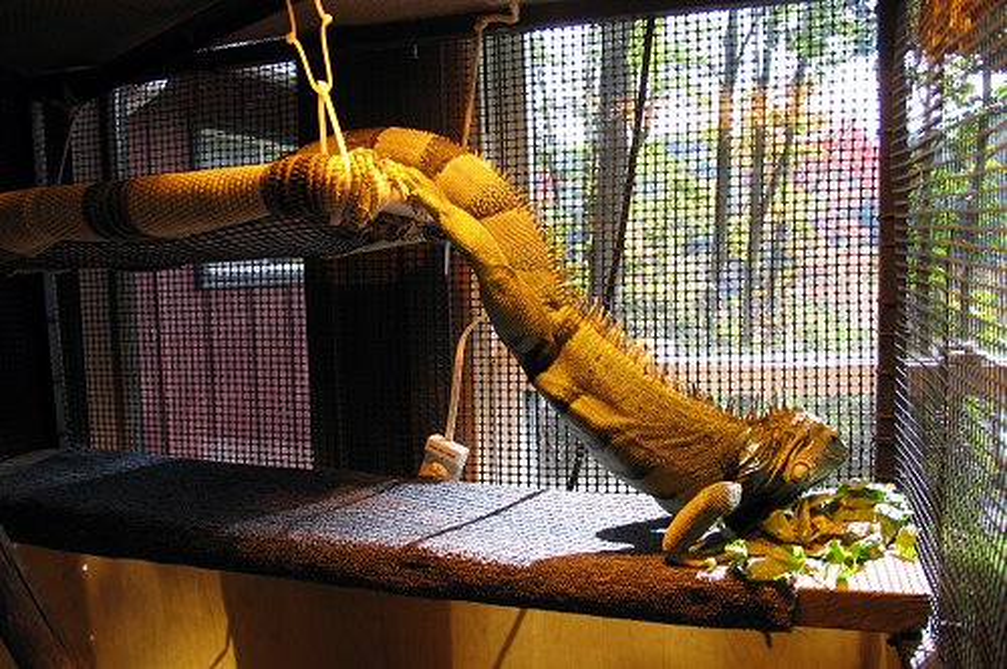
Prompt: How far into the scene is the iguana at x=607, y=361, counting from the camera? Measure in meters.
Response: It's roughly 1.073 meters from the lens.

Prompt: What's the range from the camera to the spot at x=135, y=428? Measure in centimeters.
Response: Around 159.8 centimeters.

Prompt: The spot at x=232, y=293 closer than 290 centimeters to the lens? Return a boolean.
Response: true

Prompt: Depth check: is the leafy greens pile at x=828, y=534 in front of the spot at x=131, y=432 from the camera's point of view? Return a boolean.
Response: true

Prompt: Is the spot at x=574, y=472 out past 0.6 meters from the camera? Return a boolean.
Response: true

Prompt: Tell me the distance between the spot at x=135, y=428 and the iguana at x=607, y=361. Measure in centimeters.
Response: It's about 75.5 centimeters.

